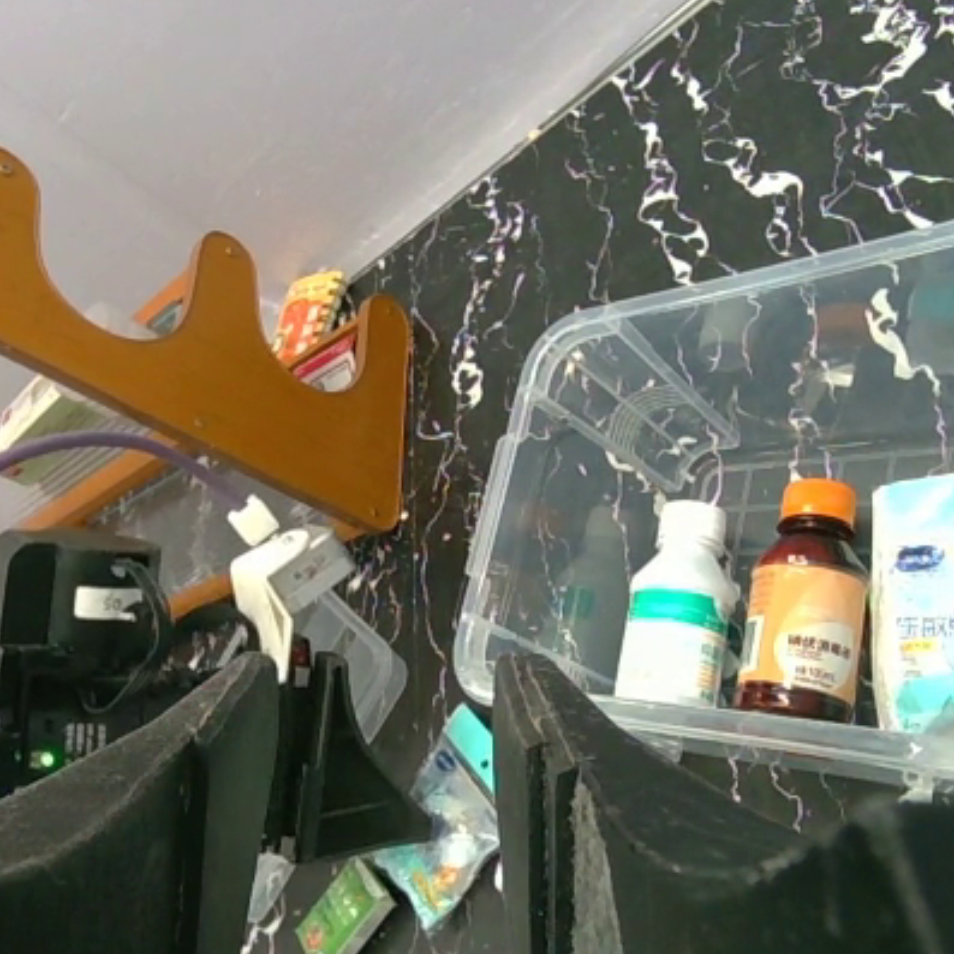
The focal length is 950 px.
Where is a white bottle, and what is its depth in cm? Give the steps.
Pixel: (681, 592)
Edges: (631, 594), (731, 611)
Size in pixels = √((731 - 631)² + (611 - 594)²) = 101 px
Real size ≈ 4.2 cm
Depth = focal length · real size / size in pixels = 950 · 4.2 / 101 = 39.5 cm
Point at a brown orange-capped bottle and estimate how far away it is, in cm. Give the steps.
Pixel: (803, 633)
Edges: (754, 589), (863, 605)
Size in pixels = √((863 - 754)² + (605 - 589)²) = 110 px
Real size ≈ 4.0 cm
Depth = focal length · real size / size in pixels = 950 · 4.0 / 110 = 34.5 cm
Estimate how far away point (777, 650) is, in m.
0.358
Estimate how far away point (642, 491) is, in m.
0.453
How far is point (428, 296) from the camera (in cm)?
69.2
